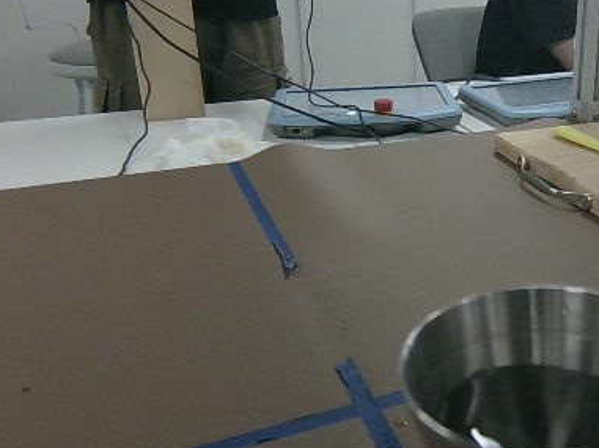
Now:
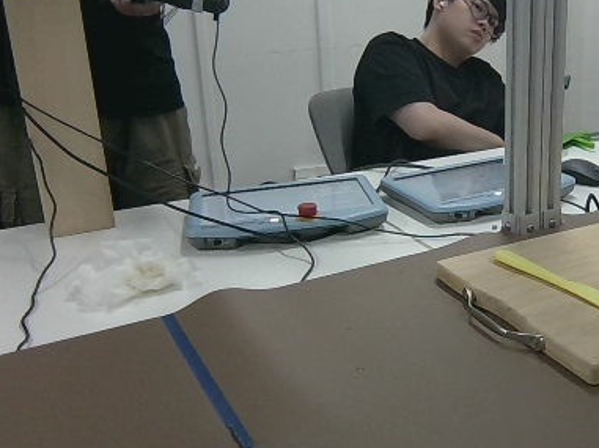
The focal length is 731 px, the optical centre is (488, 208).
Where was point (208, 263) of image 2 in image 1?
hidden
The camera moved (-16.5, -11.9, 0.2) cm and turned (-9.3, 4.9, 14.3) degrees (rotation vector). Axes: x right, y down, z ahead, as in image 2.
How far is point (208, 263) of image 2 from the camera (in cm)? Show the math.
In image 1: hidden, so can't triangulate
Depth by eye ≈ 87.7 cm
